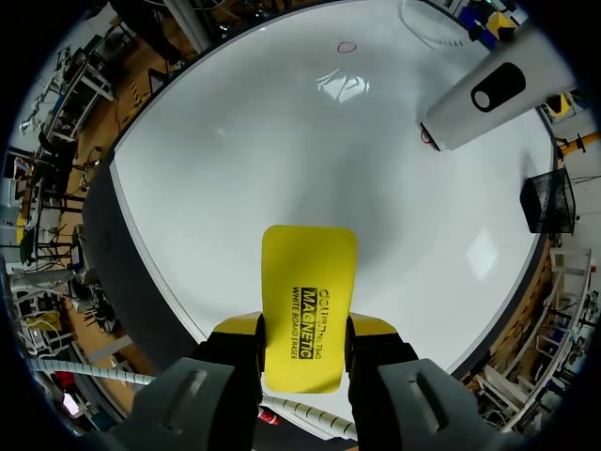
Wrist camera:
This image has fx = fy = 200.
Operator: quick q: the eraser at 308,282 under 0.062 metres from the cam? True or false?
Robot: False.
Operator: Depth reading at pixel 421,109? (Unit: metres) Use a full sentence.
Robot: The camera is separated from pixel 421,109 by 0.173 metres.
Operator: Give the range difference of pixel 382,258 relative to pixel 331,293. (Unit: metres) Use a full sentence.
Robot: Compared with pixel 331,293, pixel 382,258 is farther from the lens by 0.070 metres.
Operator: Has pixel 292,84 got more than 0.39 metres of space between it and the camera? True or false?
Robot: False.
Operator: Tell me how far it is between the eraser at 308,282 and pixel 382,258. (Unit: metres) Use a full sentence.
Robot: The direct distance between the eraser at 308,282 and pixel 382,258 works out to 0.098 metres.
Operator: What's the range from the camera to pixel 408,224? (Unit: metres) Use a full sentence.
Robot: The z-distance from the camera to pixel 408,224 is 0.171 metres.
